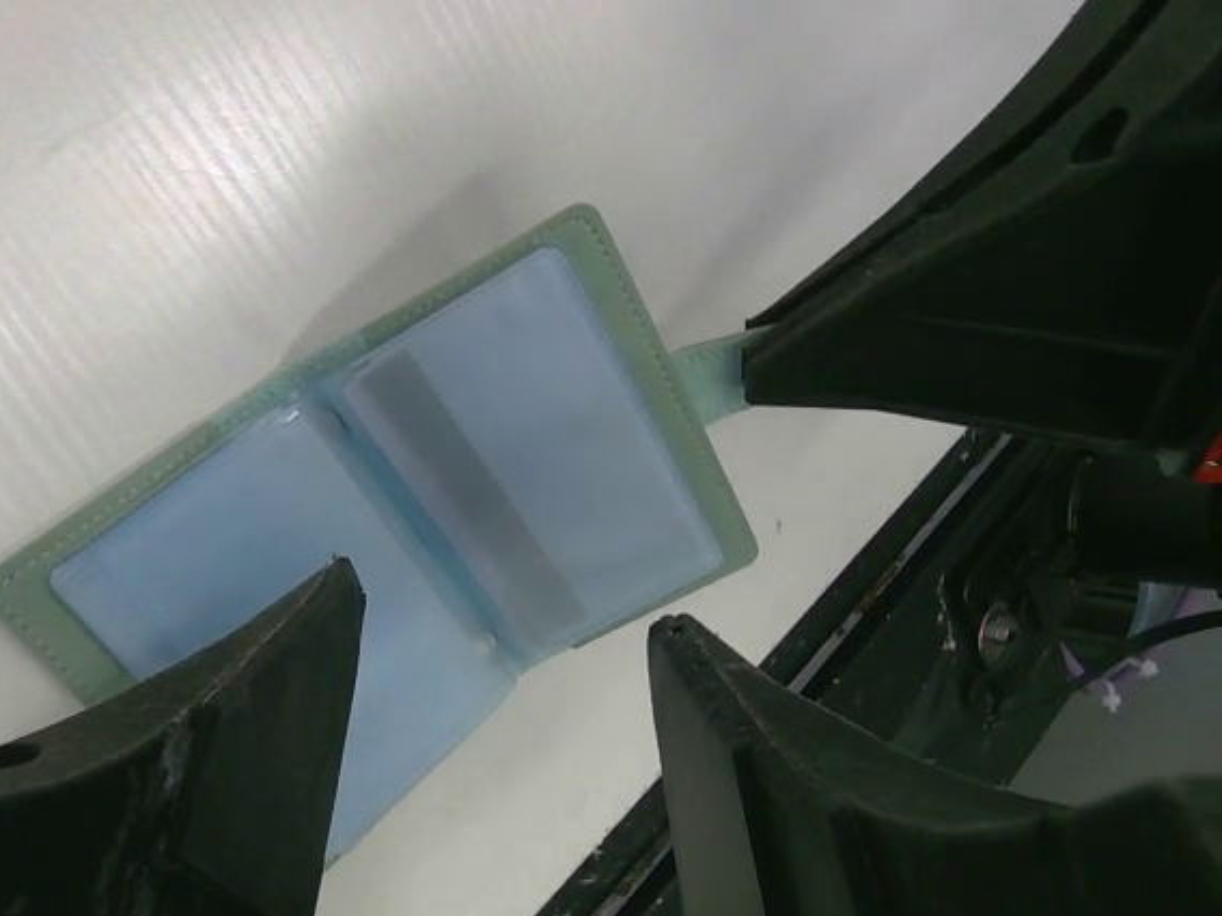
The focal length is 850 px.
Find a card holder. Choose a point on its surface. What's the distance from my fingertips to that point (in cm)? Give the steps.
Where the fingertips would meet: pixel (501, 634), depth ~ 14.9 cm
Card holder: pixel (496, 447), depth ~ 19.7 cm
Forward = object depth - fingertip depth = 19.7 - 14.9 = 4.8 cm
Right of the fingertips ~ -0.3 cm
Down from the fingertips ~ -3.7 cm
Straight-line distance = sqrt(forward**2 + right**2 + down**2) = sqrt(4.8**2 + (-0.3)**2 + (-3.7)**2) = 6.1 cm
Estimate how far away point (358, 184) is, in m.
0.202
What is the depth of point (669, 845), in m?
0.285
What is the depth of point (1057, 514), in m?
0.373
